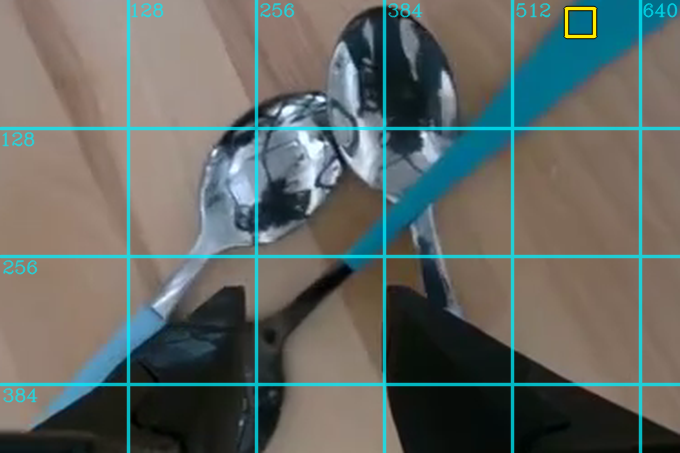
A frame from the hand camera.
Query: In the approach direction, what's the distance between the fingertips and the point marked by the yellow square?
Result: 1.5 inches
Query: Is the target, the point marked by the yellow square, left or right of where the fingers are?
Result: Right
